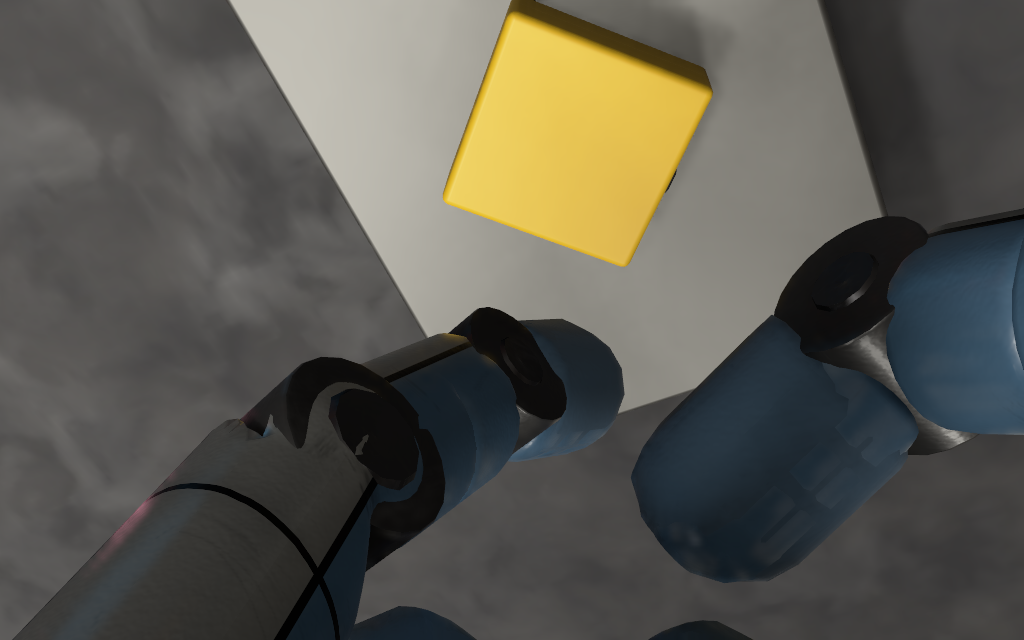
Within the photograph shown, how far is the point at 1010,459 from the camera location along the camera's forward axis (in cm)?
33.5

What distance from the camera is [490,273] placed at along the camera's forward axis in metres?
0.27

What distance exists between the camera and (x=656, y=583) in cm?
37.6

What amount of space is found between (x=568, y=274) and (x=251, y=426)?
192mm

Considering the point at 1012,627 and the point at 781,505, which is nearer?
the point at 781,505

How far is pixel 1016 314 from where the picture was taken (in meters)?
0.07

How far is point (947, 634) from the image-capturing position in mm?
381

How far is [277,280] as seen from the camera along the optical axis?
316mm

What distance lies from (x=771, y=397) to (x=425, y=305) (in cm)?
19.5

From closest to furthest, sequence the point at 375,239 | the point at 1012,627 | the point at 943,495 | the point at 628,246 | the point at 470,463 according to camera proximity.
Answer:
the point at 470,463 → the point at 628,246 → the point at 375,239 → the point at 943,495 → the point at 1012,627

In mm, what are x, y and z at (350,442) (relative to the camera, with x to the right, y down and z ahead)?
(-13, 10, 79)

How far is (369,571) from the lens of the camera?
0.38 metres

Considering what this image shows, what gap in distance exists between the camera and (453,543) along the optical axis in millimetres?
372

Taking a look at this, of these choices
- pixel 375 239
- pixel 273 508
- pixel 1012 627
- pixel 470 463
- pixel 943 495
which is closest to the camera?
pixel 273 508

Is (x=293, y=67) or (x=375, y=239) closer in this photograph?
(x=293, y=67)

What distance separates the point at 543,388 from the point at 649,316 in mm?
162

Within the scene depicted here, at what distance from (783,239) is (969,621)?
0.689 feet

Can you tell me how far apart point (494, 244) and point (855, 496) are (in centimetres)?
18.3

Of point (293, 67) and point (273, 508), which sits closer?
point (273, 508)

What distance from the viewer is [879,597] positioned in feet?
1.22

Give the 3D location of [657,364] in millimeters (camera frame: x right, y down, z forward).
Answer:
(42, 13, 281)

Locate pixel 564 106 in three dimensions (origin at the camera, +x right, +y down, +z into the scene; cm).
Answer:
(1.2, -4.9, 22.4)

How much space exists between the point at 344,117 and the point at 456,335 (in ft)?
0.50
